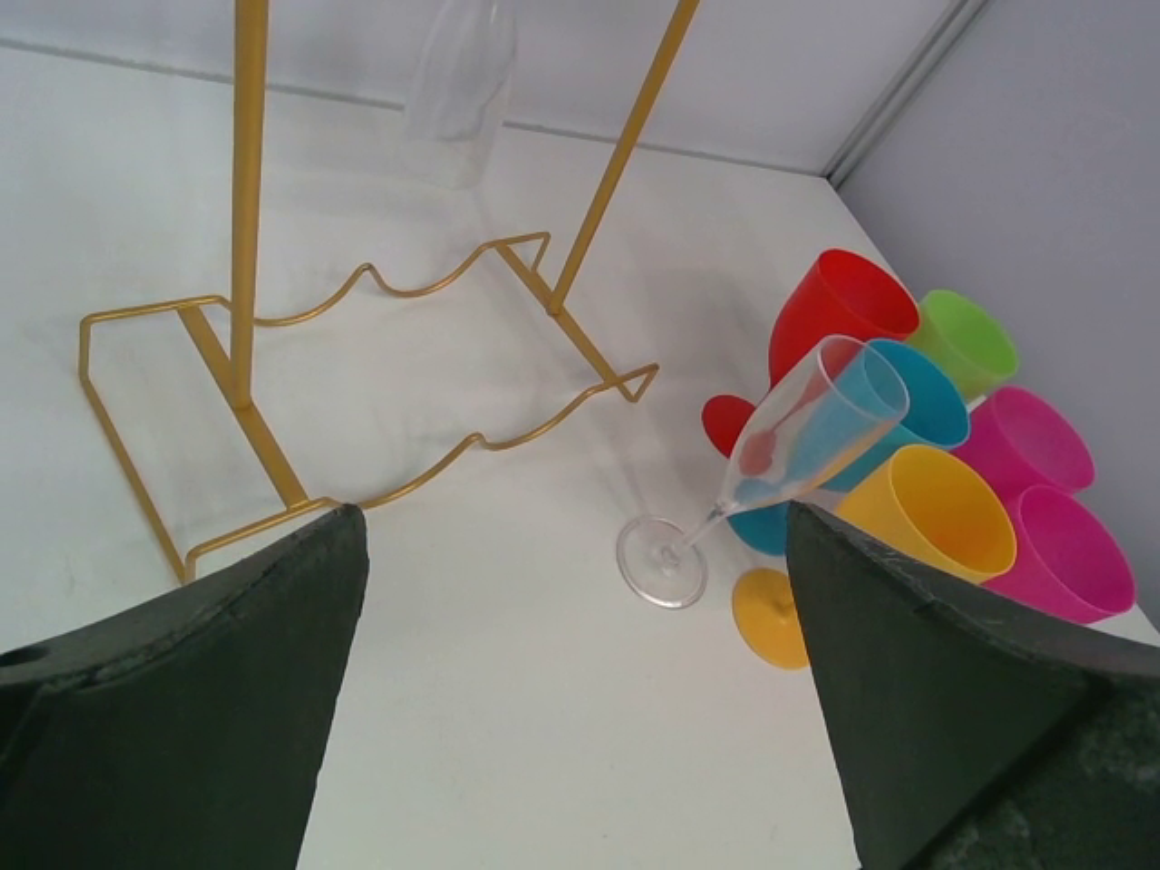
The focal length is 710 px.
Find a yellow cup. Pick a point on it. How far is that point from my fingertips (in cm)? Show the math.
Where the fingertips would meet: at (574, 524), depth ≈ 14.9 cm
Yellow cup: at (925, 502), depth ≈ 41.9 cm
Forward = object depth - fingertip depth = 41.9 - 14.9 = 27.0 cm
Right of the fingertips ≈ 20.5 cm
Down from the fingertips ≈ 2.1 cm
Straight-line distance = √(forward² + right² + down²) = √(27.0² + 20.5² + 2.1²) = 34.0 cm
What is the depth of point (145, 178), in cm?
50.4
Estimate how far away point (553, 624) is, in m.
0.432
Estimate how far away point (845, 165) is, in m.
0.997
